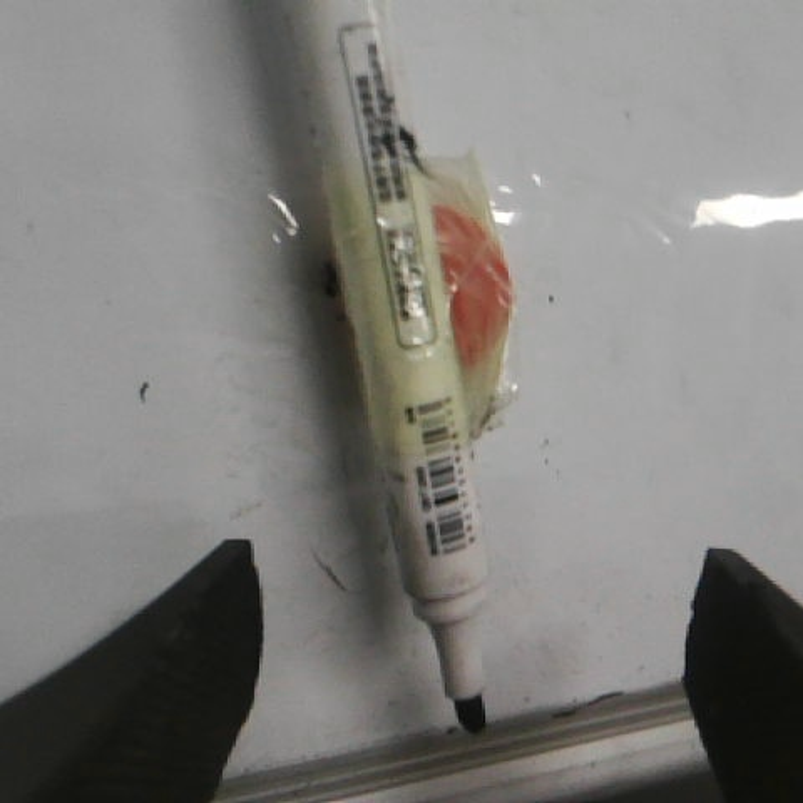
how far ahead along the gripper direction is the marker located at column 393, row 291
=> about 19 millimetres
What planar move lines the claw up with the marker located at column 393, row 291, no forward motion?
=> left: 12 millimetres, up: 40 millimetres
